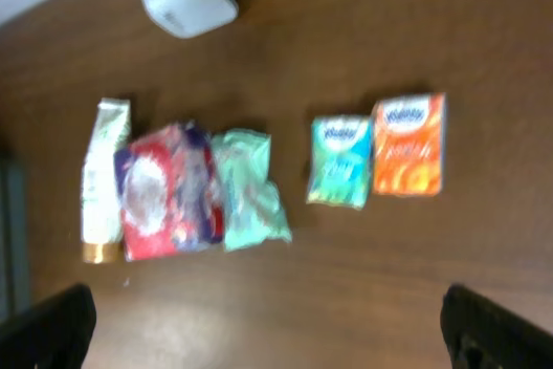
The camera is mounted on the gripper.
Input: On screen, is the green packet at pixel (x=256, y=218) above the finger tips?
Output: yes
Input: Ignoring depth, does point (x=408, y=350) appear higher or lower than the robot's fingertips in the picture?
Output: lower
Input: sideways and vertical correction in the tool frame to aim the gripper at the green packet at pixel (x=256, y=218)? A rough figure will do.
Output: left: 8 mm, down: 104 mm
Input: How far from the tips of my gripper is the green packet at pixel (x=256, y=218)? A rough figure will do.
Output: ~241 mm
